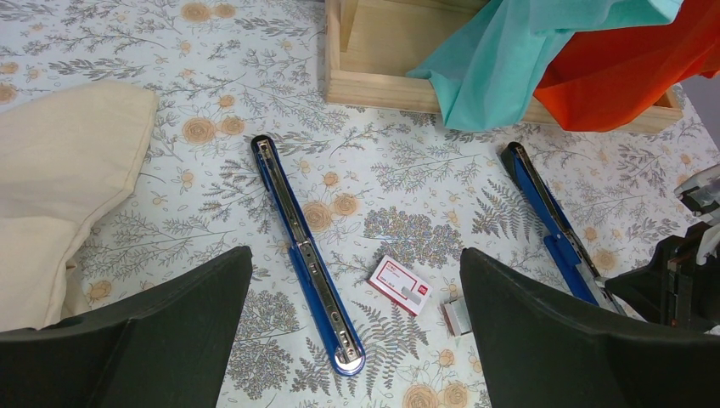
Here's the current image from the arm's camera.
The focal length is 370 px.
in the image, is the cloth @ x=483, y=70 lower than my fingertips no
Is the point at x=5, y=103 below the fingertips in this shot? no
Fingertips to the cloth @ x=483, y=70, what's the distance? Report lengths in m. ~0.383 meters
